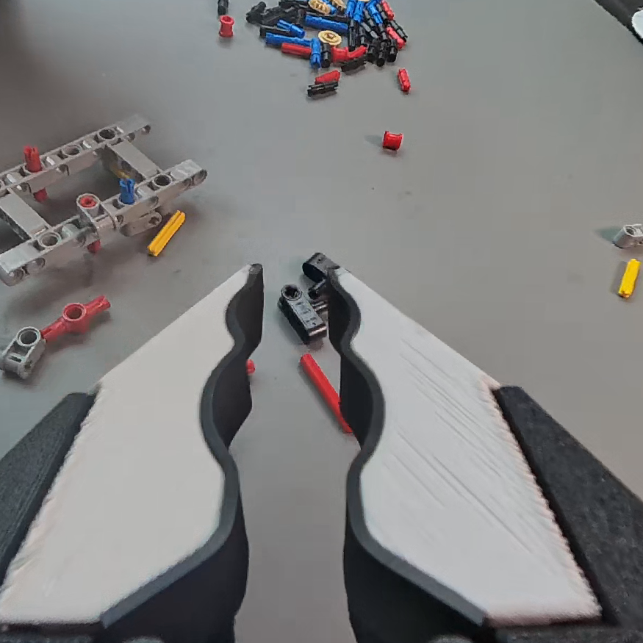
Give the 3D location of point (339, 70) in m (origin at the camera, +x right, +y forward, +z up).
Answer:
(0.008, 0.317, 0.133)

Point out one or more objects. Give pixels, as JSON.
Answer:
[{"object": "red axle", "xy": [324, 391]}]

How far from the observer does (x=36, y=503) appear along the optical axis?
0.243 feet

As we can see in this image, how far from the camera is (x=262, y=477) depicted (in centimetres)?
18.2

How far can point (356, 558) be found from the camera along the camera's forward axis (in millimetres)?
73

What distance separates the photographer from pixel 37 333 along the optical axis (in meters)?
0.183

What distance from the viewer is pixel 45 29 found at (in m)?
0.283

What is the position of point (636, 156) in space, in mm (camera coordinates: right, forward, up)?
(169, 330, 89)

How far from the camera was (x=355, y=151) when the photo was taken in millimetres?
282

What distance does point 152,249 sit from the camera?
0.217 meters

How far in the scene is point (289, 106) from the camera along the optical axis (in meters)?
0.290
